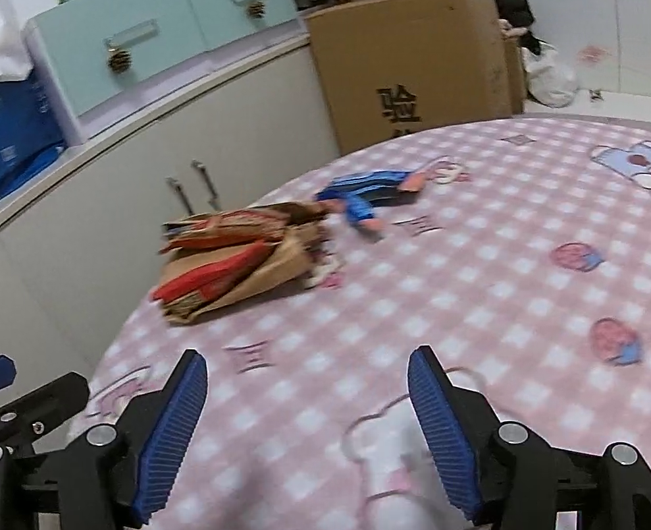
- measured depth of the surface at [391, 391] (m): 0.182
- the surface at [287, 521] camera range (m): 0.143
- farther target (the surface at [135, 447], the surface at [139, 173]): surface at [139, 173]
